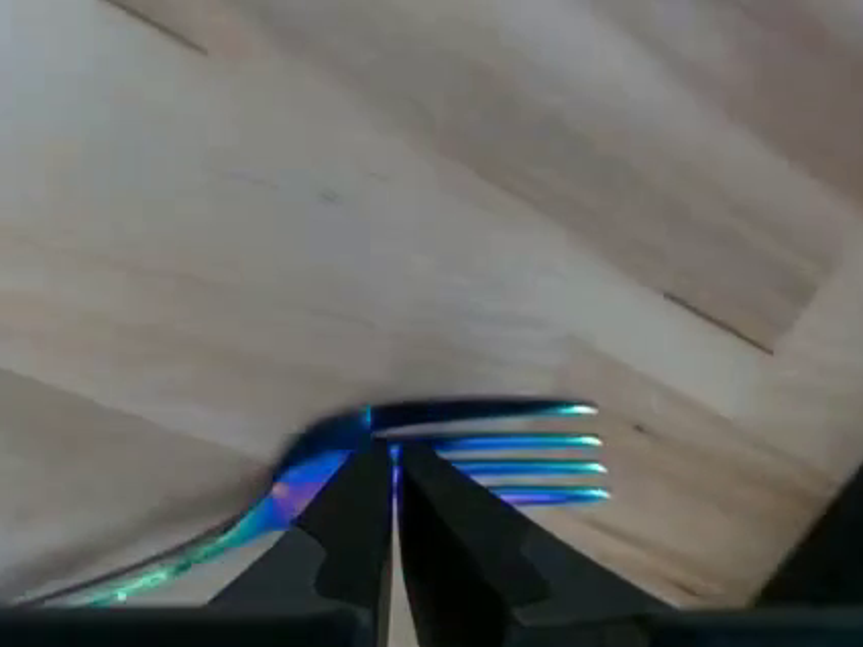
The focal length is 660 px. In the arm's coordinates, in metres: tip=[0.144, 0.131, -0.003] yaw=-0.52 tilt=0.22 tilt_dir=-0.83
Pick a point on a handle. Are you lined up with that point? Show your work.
Handle: at (145, 580)
Where the gripper would land: (381, 435)
Gap right in the image ≈ -0.044 m
Gap up in the image ≈ -0.023 m
Image right, in the arm's axes = (cos(yaw), sin(yaw)) = (cos(-0.52), sin(-0.52)) = (0.868, -0.497)
Image up, in the arm's axes = (-sin(yaw), cos(yaw)) = (0.497, 0.868)
Move = gap right × image right + gap up × image up = -0.044 × (0.868, -0.497) + (-0.023) × (0.497, 0.868) = (-0.050, 0.002) m
Target = tip + move = (0.144, 0.131) + (-0.050, 0.002) = (0.094, 0.133) m
Length of the move = √((-0.050)² + 0.002²) = 0.050 m
Lined up (within 0.02 m)? 0.050 ≥ 0.02, so no
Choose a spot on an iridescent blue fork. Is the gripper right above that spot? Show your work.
Iridescent blue fork: at (503, 460)
Where the gripper would land: (381, 435)
Gap right in the image ≈ 0.024 m
Gap up in the image ≈ -0.008 m
Image right, in the arm's axes = (cos(yaw), sin(yaw)) = (cos(-0.52), sin(-0.52)) = (0.868, -0.497)
Image up, in the arm's axes = (-sin(yaw), cos(yaw)) = (0.497, 0.868)
Move = gap right × image right + gap up × image up = 0.024 × (0.868, -0.497) + (-0.008) × (0.497, 0.868) = (0.017, -0.019) m
Target = tip + move = (0.144, 0.131) + (0.017, -0.019) = (0.161, 0.112) m
Length of the move = √(0.017² + (-0.019)²) = 0.025 m
Lined up (within 0.02 m)? 0.025 ≥ 0.02, so no
